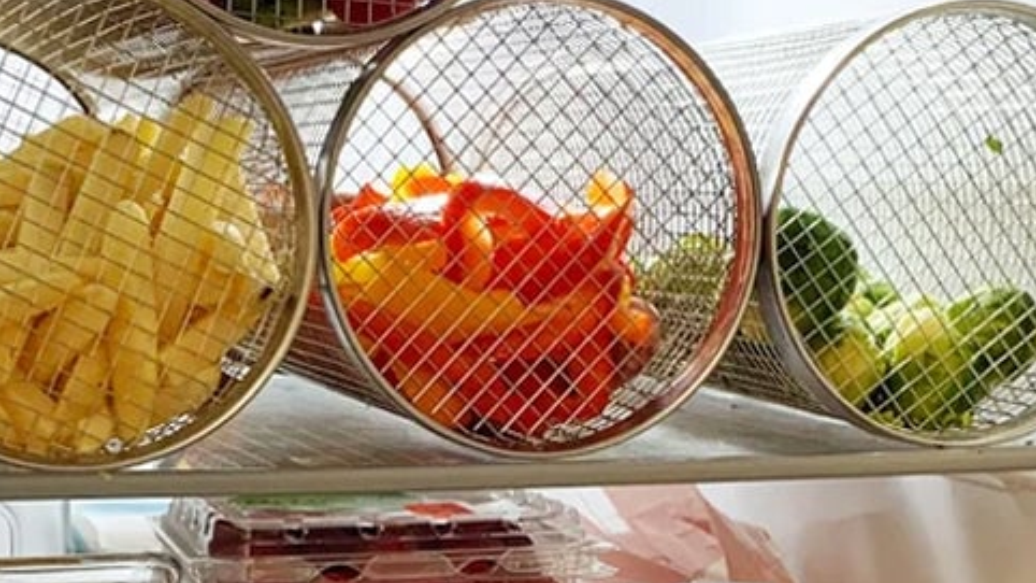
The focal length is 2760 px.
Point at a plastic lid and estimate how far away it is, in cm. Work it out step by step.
Position in the image: (370, 536)
Edges: (164, 541), (585, 532)
Apparent size = sqrt((585 - 164)^2 + (541 - 532)^2) = 421 px
Physical size: about 10.8 cm
Depth = focal length * physical size / apparent size = 2760 * 10.8 / 421 = 70.8 cm
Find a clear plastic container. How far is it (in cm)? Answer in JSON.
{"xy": [377, 579], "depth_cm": 69.8}
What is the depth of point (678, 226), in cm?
72.8
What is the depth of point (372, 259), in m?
0.678
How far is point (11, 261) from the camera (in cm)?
63.7
